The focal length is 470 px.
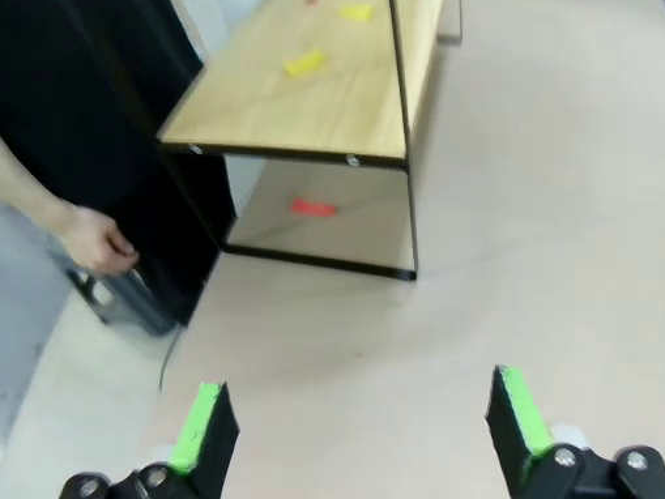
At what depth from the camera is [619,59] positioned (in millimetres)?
572

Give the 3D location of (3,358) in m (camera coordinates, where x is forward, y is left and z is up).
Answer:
(1.500, 1.282, -0.429)

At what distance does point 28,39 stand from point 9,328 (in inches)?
61.65

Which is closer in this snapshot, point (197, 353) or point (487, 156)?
point (197, 353)

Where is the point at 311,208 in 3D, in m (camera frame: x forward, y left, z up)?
(0.502, 0.022, 0.044)

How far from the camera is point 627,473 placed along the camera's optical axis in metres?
0.08

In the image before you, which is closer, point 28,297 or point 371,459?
point 371,459

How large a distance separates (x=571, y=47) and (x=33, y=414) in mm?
1771

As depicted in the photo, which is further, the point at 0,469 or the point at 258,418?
the point at 0,469

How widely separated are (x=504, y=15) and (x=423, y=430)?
2.081ft

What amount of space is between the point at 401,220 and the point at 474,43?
337mm

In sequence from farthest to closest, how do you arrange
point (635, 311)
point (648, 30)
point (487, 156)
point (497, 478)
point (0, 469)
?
1. point (0, 469)
2. point (648, 30)
3. point (487, 156)
4. point (635, 311)
5. point (497, 478)

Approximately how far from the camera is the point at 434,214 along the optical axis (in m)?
0.47

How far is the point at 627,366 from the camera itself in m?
0.35

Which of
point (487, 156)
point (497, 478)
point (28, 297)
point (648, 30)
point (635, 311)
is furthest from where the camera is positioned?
point (28, 297)

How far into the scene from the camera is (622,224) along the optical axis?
430mm

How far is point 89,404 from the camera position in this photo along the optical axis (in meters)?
1.31

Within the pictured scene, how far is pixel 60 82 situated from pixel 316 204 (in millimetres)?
369

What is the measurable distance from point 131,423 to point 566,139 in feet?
4.34

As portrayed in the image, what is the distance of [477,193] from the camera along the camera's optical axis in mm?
478

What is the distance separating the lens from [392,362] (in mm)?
394

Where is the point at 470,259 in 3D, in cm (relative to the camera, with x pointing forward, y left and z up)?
(43.8, -13.2, -0.9)

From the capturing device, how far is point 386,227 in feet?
1.55
